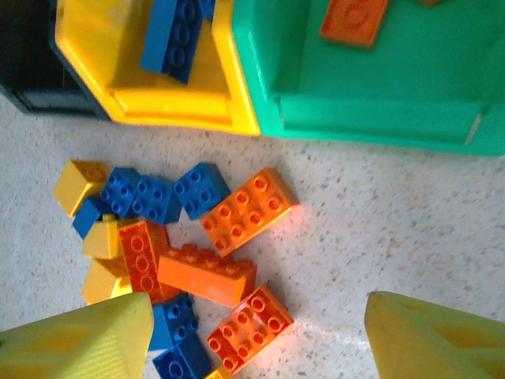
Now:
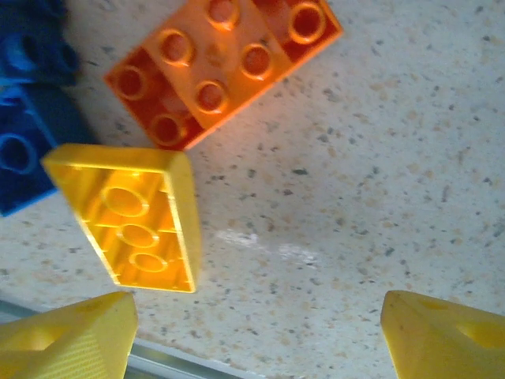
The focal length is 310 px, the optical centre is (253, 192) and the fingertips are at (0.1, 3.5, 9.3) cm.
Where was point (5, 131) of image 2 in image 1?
[172, 360]
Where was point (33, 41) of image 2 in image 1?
[182, 327]
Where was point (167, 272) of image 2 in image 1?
out of view
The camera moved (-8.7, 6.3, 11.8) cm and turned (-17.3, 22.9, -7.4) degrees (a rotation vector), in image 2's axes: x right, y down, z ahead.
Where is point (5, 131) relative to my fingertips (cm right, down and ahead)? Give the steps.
Same point in image 1: (172, 360)
Lens distortion: small
With the camera's turn undone = (172, 360) rotated by (17.3, -22.9, 7.4) degrees = (16, 254)
Shift in y = 254 - 131 = 123 px
Pixels from centre = 254 - 192 = 62 px
Depth = (focal length × move down - pixels from centre × move ahead) / shift = (310 × 6.3 - 62 × 11.8) / 123 = (1953 - 731.6) / 123 = 1221.4 / 123 = 9.9 cm
Right of the camera ≈ -8.1 cm
Down from the camera ≈ -2.0 cm
Offset = (right, down, depth) - fingertips = (-8.1, -2.0, 9.9) - (0.1, 3.5, 9.3) = (-8.2, -5.5, 0.6) cm
If I closed now, would that point be between the fingertips? no
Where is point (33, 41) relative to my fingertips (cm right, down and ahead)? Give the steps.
Same point in image 1: (182, 327)
Lens distortion: small
With the camera's turn undone = (182, 327) rotated by (17.3, -22.9, 7.4) degrees = (29, 221)
Shift in y = 221 - 41 = 180 px
Pixels from centre = 221 - 192 = 29 px
Depth = (focal length × move down - pixels from centre × move ahead) / shift = (310 × 6.3 - 29 × 11.8) / 180 = (1953 - 342.2) / 180 = 1610.8 / 180 = 8.9 cm
Right of the camera = (x - centre x) × depth / focal length = (33 - 253) × 8.9 / 310 = -6.3 cm
Down from the camera = (y - centre y) × depth / focal length = (41 - 192) × 8.9 / 310 = -4.3 cm
Offset = (right, down, depth) - fingertips = (-6.3, -4.3, 8.9) - (0.1, 3.5, 9.3) = (-6.4, -7.8, -0.4) cm
If I closed now, would that point be between the fingertips? no
